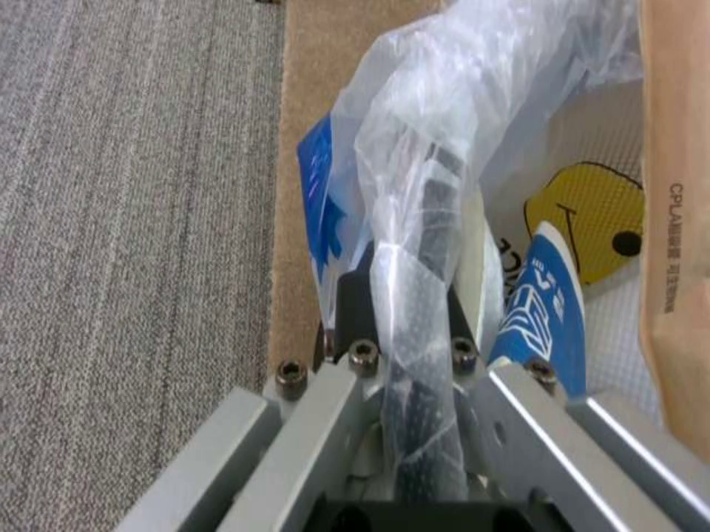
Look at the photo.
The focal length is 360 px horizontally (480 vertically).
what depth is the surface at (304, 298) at It's 0.403 metres away.
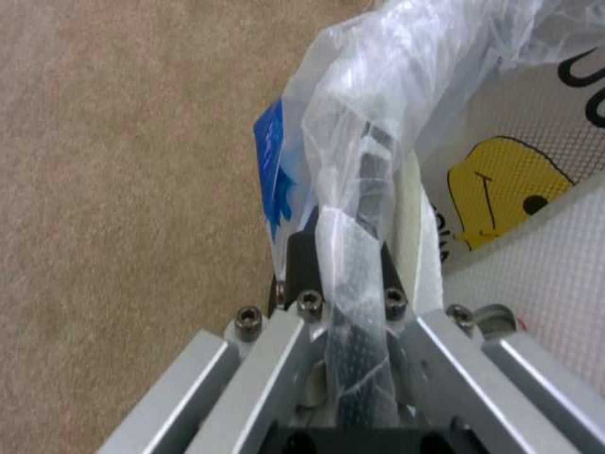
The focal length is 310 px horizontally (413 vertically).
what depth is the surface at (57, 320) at It's 0.334 metres away.
